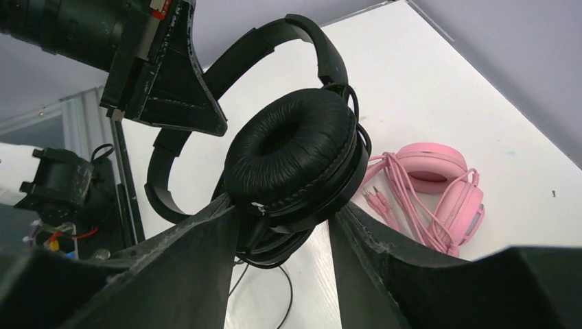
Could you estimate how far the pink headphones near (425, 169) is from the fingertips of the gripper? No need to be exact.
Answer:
I estimate 13 in.
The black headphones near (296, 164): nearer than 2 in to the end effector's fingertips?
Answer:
Yes
